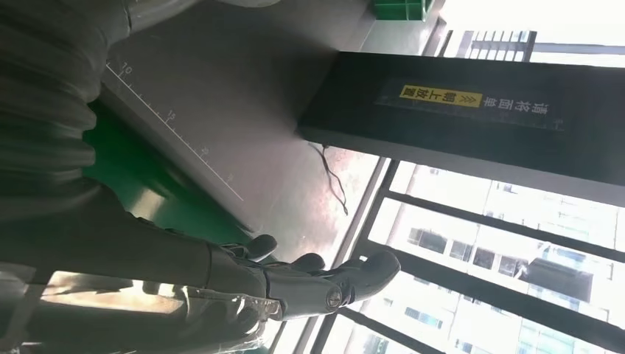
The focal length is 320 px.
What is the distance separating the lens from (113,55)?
216mm

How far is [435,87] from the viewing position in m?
0.372

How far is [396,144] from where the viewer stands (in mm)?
351

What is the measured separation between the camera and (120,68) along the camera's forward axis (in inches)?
8.72

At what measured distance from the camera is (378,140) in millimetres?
360

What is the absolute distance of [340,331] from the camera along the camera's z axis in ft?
5.987
